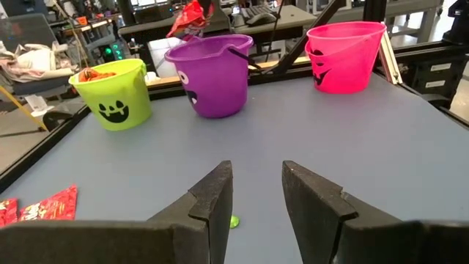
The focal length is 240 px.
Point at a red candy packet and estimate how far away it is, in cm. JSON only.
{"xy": [191, 22], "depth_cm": 35.8}
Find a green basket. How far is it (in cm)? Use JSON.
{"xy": [114, 95], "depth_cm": 45.6}
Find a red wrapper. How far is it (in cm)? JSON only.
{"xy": [54, 208], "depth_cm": 32.0}
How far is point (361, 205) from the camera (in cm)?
6.5
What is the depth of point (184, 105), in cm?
56.1
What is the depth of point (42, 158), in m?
0.451
